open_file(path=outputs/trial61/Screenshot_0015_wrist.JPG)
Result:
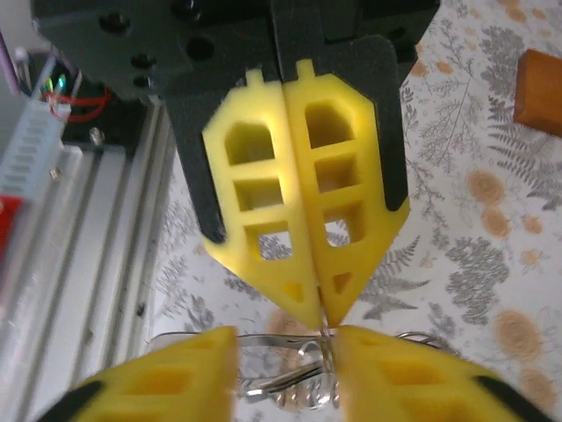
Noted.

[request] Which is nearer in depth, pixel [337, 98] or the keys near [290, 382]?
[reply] pixel [337, 98]
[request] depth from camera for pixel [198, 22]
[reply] 0.077 metres
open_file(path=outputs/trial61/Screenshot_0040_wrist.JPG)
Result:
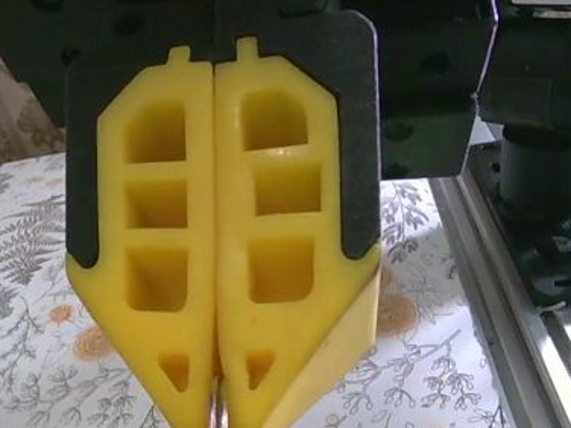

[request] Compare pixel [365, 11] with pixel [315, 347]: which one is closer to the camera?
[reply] pixel [315, 347]
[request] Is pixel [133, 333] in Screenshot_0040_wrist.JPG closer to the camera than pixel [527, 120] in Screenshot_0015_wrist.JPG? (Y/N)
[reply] Y
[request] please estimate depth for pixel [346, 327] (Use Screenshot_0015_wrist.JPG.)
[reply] 0.085 metres
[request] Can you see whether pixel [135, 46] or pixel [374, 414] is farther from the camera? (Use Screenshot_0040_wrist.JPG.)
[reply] pixel [374, 414]
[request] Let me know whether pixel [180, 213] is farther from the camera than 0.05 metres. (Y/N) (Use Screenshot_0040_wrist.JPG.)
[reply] Y
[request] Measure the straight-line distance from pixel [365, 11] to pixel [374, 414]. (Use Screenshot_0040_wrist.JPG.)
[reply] 0.251 metres
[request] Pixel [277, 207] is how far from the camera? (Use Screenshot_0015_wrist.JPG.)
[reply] 0.081 metres
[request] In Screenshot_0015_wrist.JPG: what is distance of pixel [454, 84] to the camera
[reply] 0.421 metres
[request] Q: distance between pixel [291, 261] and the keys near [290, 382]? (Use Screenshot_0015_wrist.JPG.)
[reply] 0.204 metres
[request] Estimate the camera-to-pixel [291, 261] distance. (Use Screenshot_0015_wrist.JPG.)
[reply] 0.084 metres
